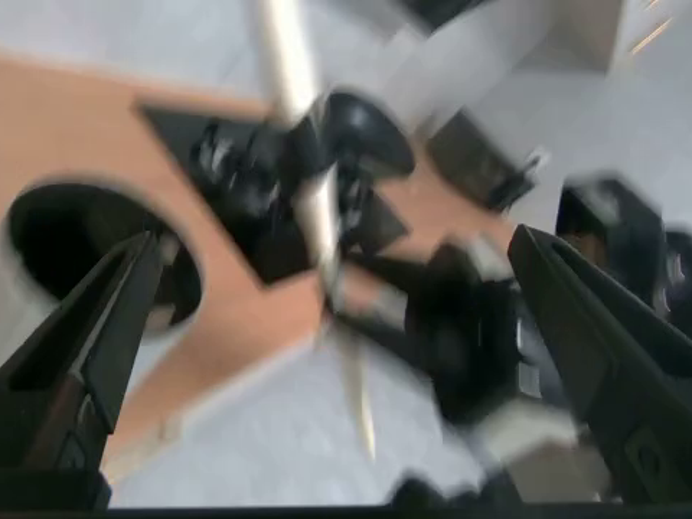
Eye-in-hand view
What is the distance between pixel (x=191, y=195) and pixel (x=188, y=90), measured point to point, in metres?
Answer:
0.34 m
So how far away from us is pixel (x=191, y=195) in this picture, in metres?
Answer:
0.73 m
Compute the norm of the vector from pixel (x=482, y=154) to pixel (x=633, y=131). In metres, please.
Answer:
0.52 m
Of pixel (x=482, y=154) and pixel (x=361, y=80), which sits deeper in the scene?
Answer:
Pixel (x=482, y=154)
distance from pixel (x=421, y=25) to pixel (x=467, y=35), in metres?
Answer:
0.41 m
